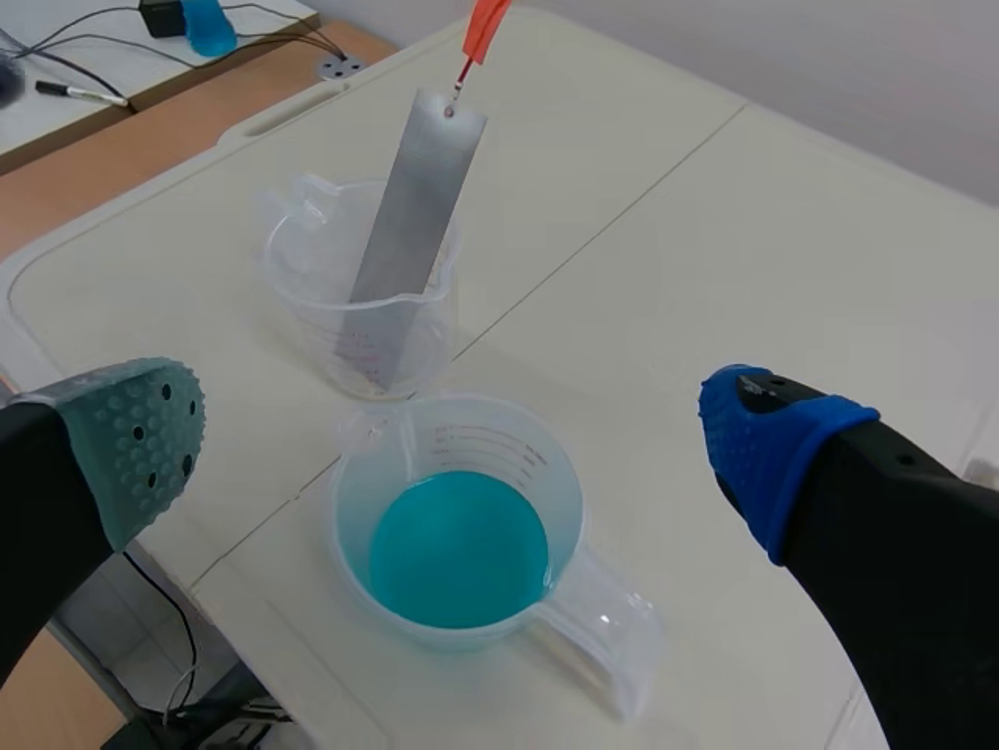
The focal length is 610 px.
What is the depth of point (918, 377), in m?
0.373
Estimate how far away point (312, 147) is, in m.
0.468
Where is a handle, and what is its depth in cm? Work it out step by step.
Position in the image: (590, 608)
Edge pixels: (582, 654), (644, 599)
Span in the image = √((644 - 582)² + (654 - 599)²) = 83 px
Physical span ≈ 4.0 cm
Distance = focal length · physical span / span in the image = 610 · 4.0 / 83 = 29.4 cm
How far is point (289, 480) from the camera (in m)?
0.317
